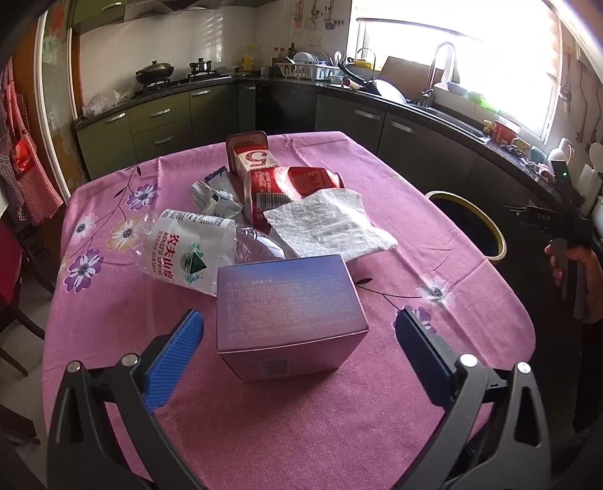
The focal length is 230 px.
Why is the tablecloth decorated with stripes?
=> It isn't striped; the tablecloth is decorated with flowers.
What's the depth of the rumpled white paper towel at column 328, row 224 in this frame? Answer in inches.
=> 8.3 inches.
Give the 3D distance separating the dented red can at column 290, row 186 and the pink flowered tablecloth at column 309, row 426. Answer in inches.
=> Approximately 9.1 inches.
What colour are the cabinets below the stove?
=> The cabinets below the stove are green.
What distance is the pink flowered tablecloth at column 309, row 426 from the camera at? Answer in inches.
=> I'd estimate 5.2 inches.
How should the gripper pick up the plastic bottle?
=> Gently, without squeezing hard.
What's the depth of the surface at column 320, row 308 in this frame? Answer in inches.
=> Roughly 4.6 inches.
